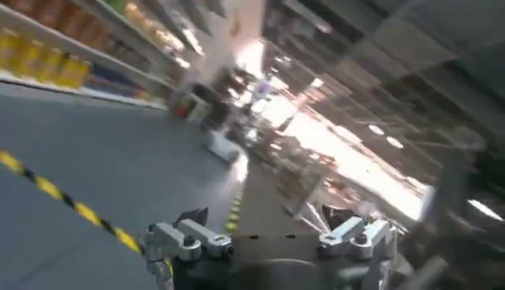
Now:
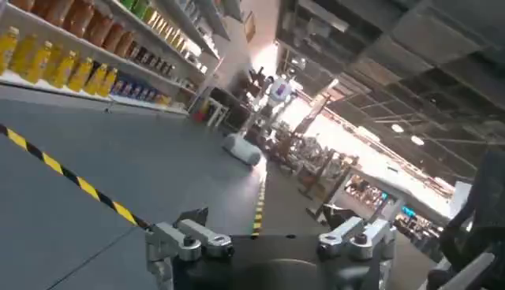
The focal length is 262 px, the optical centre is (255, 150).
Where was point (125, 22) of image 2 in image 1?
[99, 13]
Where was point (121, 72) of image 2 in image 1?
[97, 66]
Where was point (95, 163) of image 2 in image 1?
[62, 161]
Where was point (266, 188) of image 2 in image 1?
[244, 187]
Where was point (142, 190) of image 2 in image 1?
[112, 190]
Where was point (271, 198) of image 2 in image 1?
[250, 198]
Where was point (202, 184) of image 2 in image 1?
[178, 183]
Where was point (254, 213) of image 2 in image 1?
[230, 212]
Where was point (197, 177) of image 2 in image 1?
[173, 176]
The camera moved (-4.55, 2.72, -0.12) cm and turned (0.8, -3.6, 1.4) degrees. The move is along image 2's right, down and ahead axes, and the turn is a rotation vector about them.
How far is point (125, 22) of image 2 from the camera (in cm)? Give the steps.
In image 1: (99, 13)
Lens distortion: small
With the camera's turn undone = (99, 13) rotated by (-0.8, 3.6, -1.4) degrees = (118, 26)
Shift in x = 118 - 125 = -7 px, too small to triangulate
Depth by eye ~ 202.5 cm
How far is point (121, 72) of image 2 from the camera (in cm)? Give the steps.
In image 1: (97, 66)
Lens distortion: small
With the camera's turn undone = (97, 66) rotated by (-0.8, 3.6, -1.4) degrees = (117, 76)
Shift in x = 117 - 121 = -4 px, too small to triangulate
Depth by eye ~ 216.5 cm
